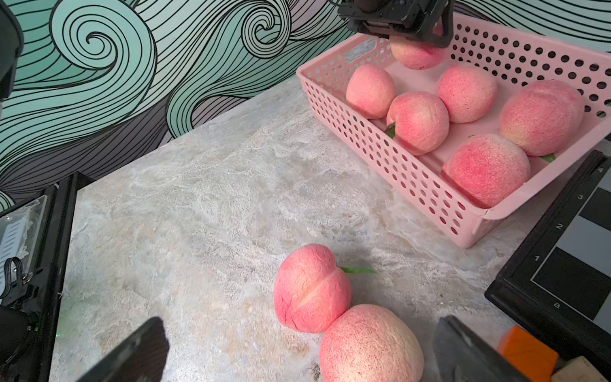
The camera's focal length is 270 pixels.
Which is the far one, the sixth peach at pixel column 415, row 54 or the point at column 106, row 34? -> the point at column 106, row 34
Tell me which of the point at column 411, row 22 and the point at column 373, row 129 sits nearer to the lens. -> the point at column 411, row 22
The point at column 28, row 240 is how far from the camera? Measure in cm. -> 45.8 centimetres
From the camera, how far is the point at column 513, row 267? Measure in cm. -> 24.7 centimetres
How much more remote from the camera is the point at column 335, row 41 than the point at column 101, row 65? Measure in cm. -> 18.2 centimetres
